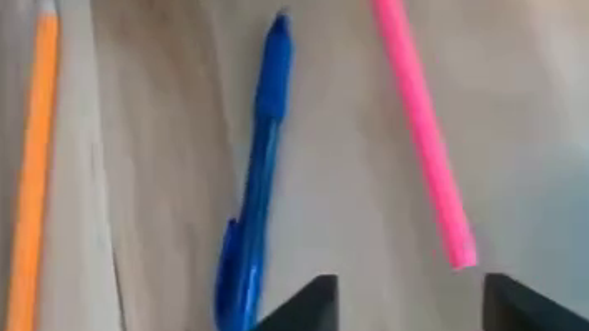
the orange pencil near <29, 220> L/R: Left.
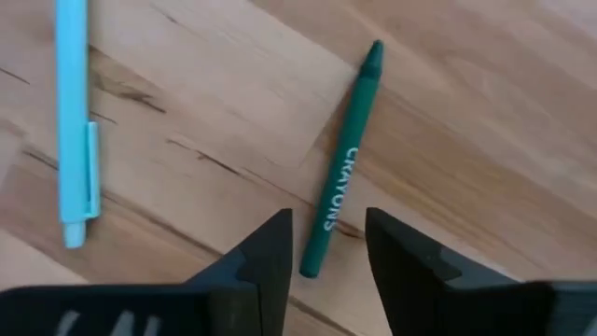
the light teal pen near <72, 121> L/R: Left.
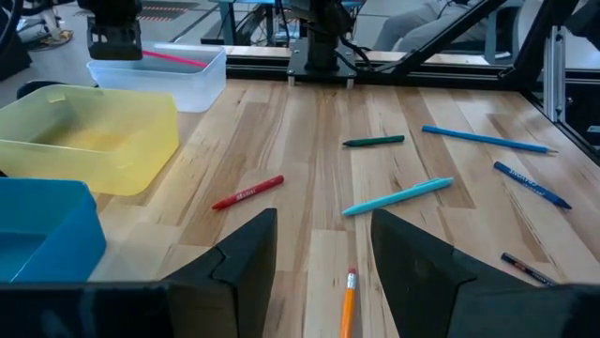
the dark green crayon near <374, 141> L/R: Right.
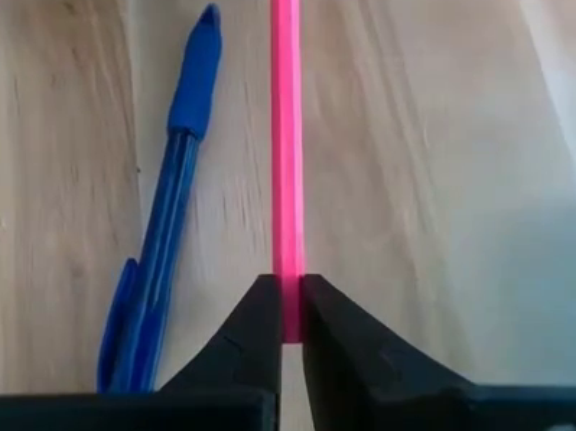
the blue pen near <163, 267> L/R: Left.
